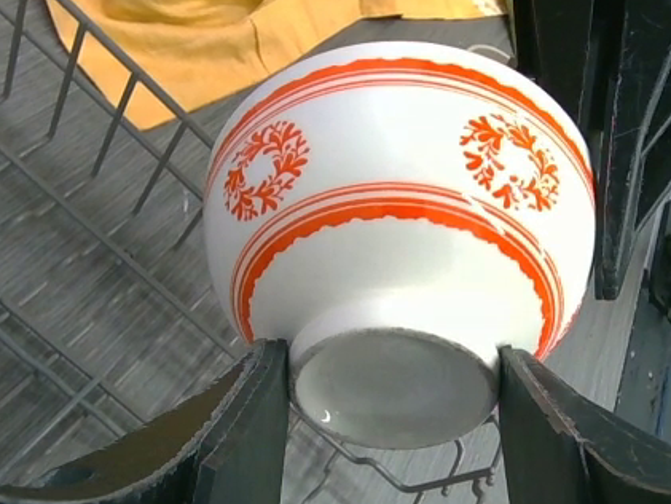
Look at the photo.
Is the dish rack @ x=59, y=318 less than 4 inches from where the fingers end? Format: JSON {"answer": false}
